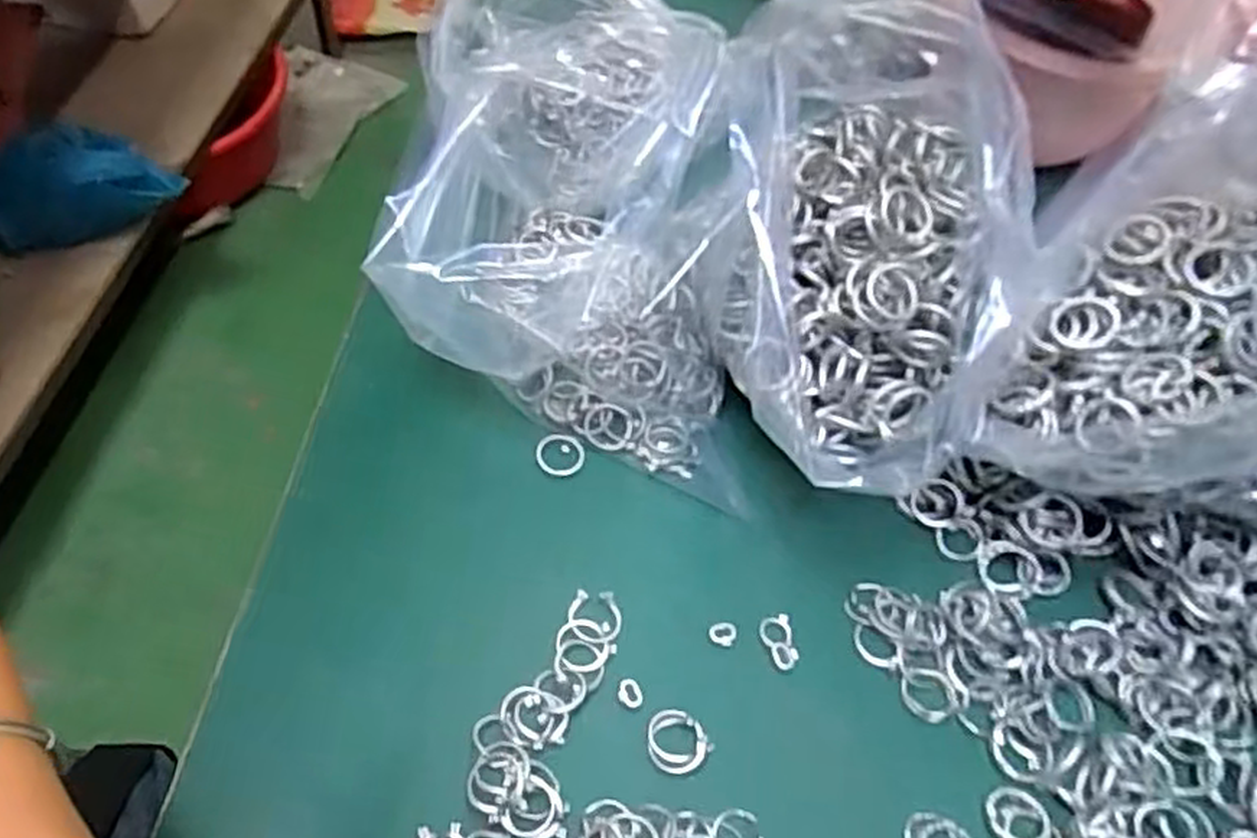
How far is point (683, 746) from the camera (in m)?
0.342
